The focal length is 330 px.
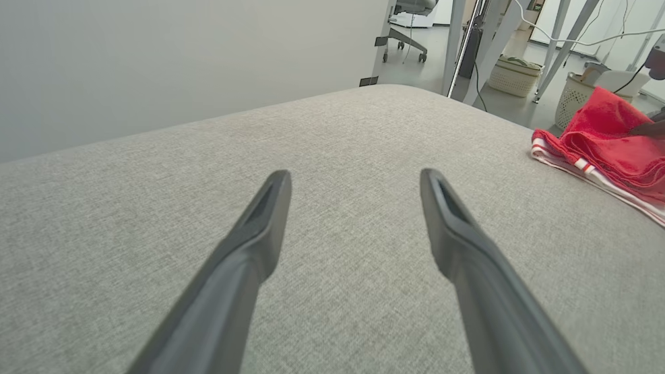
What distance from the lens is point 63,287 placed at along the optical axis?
5.66 inches

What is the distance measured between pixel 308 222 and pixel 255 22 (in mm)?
424

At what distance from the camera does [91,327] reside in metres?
0.132

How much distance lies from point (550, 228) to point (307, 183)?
0.187 meters

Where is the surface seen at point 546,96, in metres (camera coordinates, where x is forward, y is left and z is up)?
(2.079, -1.429, 0.605)

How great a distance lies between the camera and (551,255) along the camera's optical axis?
21.8cm

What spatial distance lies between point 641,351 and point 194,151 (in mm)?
308

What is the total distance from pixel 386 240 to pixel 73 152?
230 millimetres

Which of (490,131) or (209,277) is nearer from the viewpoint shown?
(209,277)

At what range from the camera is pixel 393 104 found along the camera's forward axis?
0.433 metres

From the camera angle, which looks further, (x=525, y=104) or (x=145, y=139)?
(x=525, y=104)

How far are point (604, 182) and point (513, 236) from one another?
0.175 m

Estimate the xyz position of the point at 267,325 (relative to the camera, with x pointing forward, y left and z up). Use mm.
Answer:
(145, 28, -58)

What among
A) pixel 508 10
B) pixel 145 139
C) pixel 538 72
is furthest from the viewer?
pixel 538 72

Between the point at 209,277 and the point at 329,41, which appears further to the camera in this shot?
the point at 329,41

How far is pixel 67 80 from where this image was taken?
1.266 ft

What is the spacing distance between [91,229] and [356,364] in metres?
0.147

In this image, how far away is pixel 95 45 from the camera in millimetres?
384

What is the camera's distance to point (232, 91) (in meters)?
0.540

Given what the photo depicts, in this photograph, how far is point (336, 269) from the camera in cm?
17.6

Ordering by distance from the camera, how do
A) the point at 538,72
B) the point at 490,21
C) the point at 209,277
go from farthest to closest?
the point at 538,72 → the point at 490,21 → the point at 209,277

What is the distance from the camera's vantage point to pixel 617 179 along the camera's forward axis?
31.5 centimetres

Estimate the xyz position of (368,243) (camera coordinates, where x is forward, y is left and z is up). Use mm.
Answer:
(194, -21, -33)
